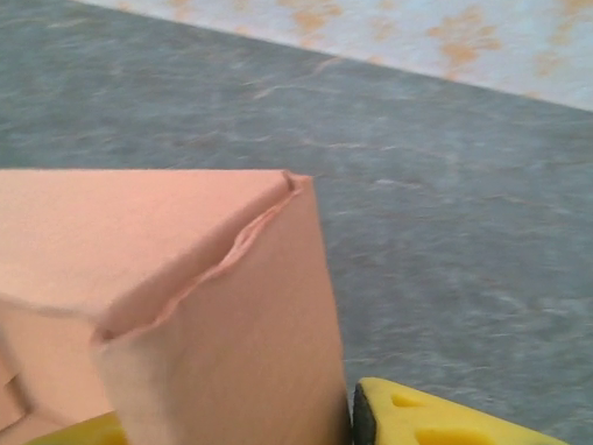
What's the additional depth of the spot at (237, 97) compared with the spot at (443, 353), in centimeters? Round it. -> roughly 14 centimetres
Using depth, how far is the spot at (520, 141) from the spot at (443, 353), in centimeters? Round it. -> roughly 20 centimetres
What's the distance from my viewpoint to the spot at (168, 85), in centimeters? Round it. -> roughly 40 centimetres
Need depth of the spot at (113, 129) from the camera. I need it in centimeters. Round it. -> roughly 36 centimetres
